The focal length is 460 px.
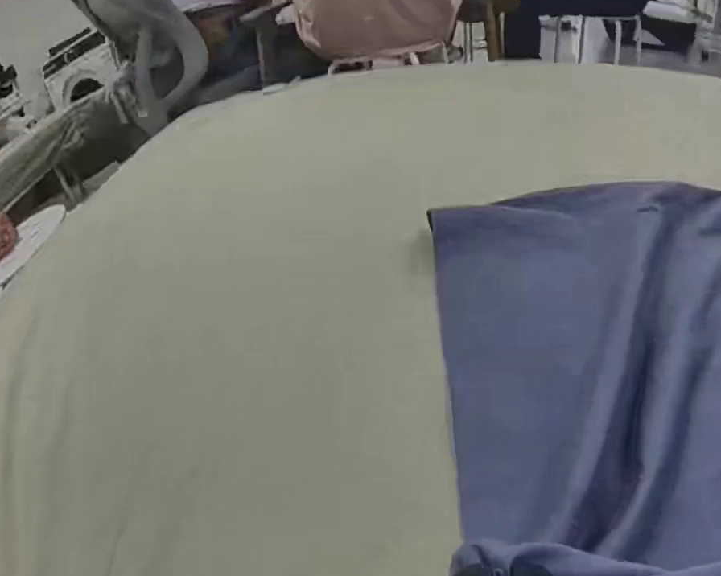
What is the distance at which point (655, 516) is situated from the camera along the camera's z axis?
0.145 metres

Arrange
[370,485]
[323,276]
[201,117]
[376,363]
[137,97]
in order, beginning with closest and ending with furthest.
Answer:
1. [370,485]
2. [376,363]
3. [323,276]
4. [201,117]
5. [137,97]

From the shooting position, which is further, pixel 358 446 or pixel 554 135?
pixel 554 135

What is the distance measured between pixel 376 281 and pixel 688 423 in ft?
0.712

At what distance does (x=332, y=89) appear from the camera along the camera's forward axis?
0.785 metres

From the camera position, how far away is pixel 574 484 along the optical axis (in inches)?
6.60

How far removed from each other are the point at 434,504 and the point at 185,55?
1.448 meters

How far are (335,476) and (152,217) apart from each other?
0.456m

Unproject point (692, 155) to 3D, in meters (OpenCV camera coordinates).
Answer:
(0.327, -0.156, 0.379)

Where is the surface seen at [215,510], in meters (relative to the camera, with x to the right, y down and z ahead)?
(-0.081, 0.109, 0.216)

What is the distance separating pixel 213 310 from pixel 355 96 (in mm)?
492

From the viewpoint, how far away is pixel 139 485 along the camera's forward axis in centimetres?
24.2

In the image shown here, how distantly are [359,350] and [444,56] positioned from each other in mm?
1210

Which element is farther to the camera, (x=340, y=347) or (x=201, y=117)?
(x=201, y=117)

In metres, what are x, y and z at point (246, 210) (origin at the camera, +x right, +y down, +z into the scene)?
(-0.119, -0.081, 0.471)

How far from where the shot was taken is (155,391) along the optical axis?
300mm

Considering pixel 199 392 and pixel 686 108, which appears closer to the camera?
pixel 199 392

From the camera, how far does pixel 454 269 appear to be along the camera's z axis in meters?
0.307

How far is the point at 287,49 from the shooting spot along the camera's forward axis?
1359 mm

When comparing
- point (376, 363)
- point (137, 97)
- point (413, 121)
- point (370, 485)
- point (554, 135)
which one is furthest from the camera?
point (137, 97)

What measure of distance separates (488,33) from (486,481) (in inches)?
68.99

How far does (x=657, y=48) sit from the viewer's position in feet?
8.640

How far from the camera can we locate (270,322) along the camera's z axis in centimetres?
31.8
